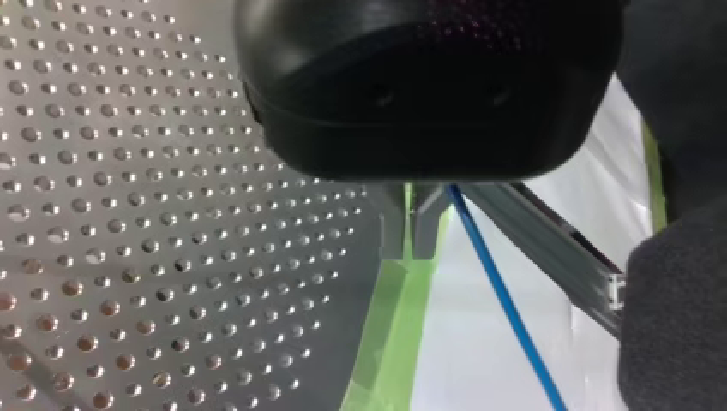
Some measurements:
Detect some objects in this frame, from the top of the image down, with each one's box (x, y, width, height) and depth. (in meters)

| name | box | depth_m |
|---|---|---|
| perforated metal sheet | [0, 0, 379, 411] | 0.289 |
| green tape | [643, 123, 26, 110] | 0.847 |
| green tape | [341, 211, 110, 200] | 0.351 |

